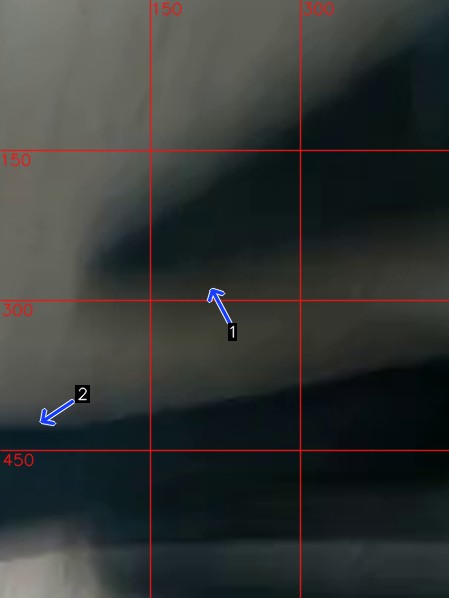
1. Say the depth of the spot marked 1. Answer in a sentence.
The z-distance from the camera to the spot marked 1 is 12.2cm.
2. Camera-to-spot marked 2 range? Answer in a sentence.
Seen from the camera, the spot marked 2 lies at a depth of 12.0cm.
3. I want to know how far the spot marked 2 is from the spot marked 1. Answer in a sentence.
Going straight from the spot marked 2 to the spot marked 1 covers 2.6cm.
